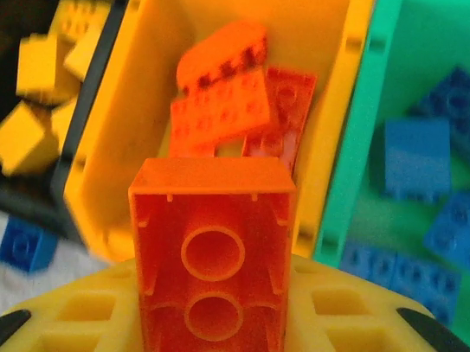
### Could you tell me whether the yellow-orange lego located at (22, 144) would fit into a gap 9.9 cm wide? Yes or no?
Yes.

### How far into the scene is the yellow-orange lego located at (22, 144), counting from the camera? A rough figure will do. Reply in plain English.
Close to 23 cm.

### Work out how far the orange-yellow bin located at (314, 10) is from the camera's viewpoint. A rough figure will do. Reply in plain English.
17 cm.

